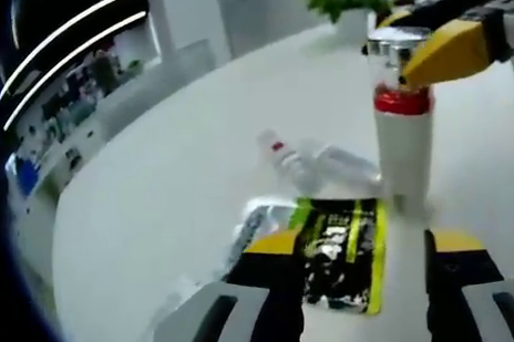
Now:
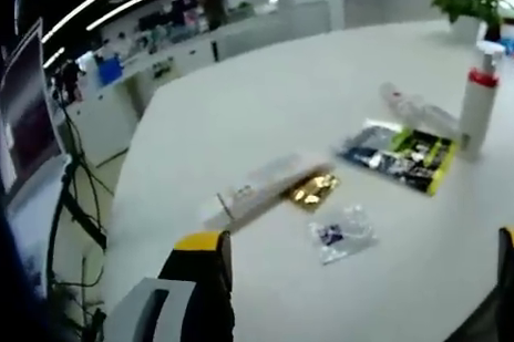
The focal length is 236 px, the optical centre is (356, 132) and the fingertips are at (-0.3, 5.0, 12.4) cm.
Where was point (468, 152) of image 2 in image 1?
[407, 213]
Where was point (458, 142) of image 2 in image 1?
[387, 200]
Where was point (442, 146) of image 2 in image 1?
[365, 215]
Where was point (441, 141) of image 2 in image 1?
[361, 205]
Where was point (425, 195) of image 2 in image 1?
[367, 316]
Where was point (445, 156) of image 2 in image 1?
[376, 233]
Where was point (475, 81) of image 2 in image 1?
[392, 110]
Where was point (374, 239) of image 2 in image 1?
out of view
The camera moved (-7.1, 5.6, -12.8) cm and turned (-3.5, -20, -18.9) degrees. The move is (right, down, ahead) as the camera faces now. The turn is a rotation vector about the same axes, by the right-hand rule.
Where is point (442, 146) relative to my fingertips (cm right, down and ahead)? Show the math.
Match in image 1: (365, 215)
Lens distortion: small
With the camera's turn undone = (365, 215) rotated by (3.5, 20, 18.9) degrees = (422, 216)
Disparity in y = 216 - 146 = 70 px
Pixels from centre = 216 - 132 = 84 px
Depth = (focal length × move down - pixels from centre × move ahead) / disparity = (236 × 5.6 - 84 × (-12.8)) / 70 = (1321.6 - (-1075.2)) / 70 = 2396.8 / 70 = 34.2 cm
Right of the camera ≈ 13.1 cm
Down from the camera ≈ 2.2 cm
From the fingertips = (right, down, depth) - fingertips = (13.1, 2.2, 34.2) - (-0.3, 5.0, 12.4) = (13.4, -2.8, 21.8) cm
Is that point where the fingertips would close? no
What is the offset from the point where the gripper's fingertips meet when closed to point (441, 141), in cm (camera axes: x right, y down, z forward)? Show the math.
Match in image 1: (361, 205)
Lens distortion: small
With the camera's turn undone = (361, 205) rotated by (3.5, 20, 18.9) degrees = (422, 204)
Disparity in y = 204 - 141 = 63 px
Pixels from centre = 204 - 132 = 72 px
Depth = (focal length × move down - pixels from centre × move ahead) / disparity = (236 × 5.6 - 72 × (-12.8)) / 63 = (1321.6 - (-921.6)) / 63 = 2243.2 / 63 = 35.6 cm
Right of the camera ≈ 13.4 cm
Down from the camera ≈ 1.4 cm
From the fingertips = (right, down, depth) - fingertips = (13.4, 1.4, 35.6) - (-0.3, 5.0, 12.4) = (13.7, -3.6, 23.2) cm
Is that point where the fingertips would close? no
